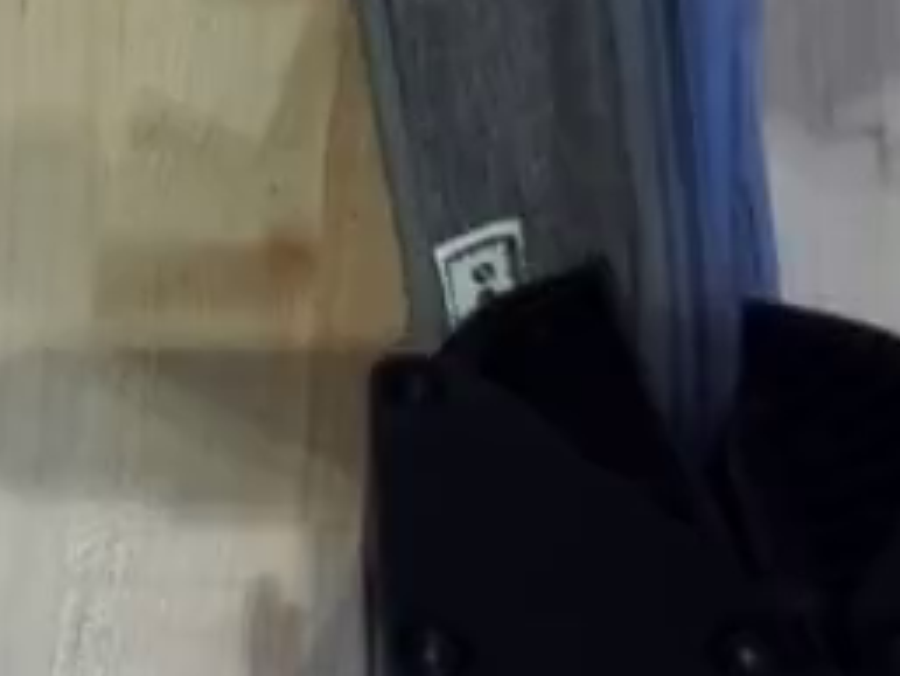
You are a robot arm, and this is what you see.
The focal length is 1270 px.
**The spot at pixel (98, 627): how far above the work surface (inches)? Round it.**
roughly 0 in

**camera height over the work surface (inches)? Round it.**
roughly 10 in

